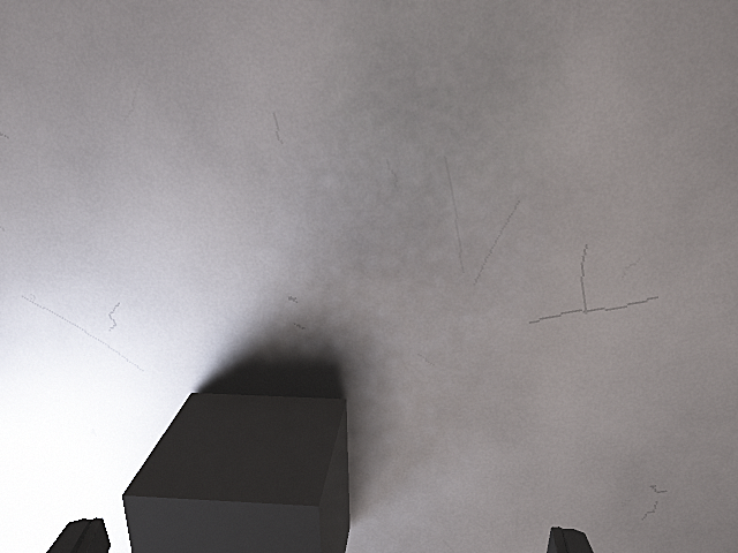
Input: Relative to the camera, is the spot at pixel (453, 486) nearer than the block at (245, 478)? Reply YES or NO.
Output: NO
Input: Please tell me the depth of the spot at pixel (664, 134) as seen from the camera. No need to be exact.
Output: 15 cm
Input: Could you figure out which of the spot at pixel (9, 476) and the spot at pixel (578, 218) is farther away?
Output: The spot at pixel (9, 476)
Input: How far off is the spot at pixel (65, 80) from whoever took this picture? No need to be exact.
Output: 16 cm
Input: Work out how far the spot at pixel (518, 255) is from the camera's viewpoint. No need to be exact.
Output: 16 cm
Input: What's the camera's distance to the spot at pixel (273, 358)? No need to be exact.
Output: 18 cm
